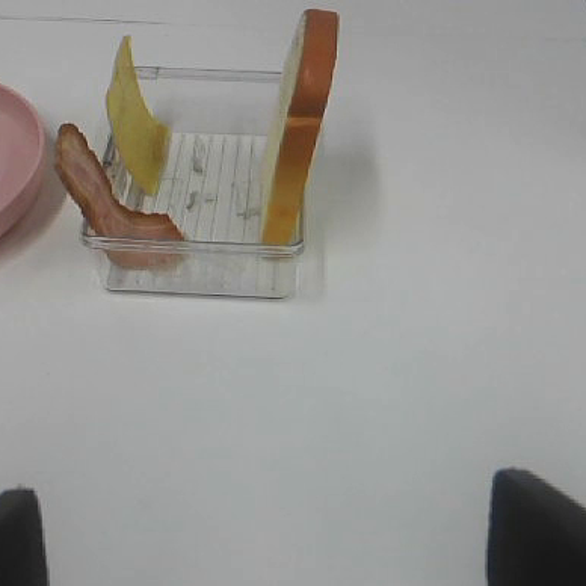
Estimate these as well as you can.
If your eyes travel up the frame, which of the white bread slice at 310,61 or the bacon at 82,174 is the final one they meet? The white bread slice.
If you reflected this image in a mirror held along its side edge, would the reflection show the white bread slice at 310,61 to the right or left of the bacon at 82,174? Left.
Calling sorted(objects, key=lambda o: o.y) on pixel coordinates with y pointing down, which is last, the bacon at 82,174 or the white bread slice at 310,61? The bacon.
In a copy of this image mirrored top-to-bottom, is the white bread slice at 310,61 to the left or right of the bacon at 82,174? Right.
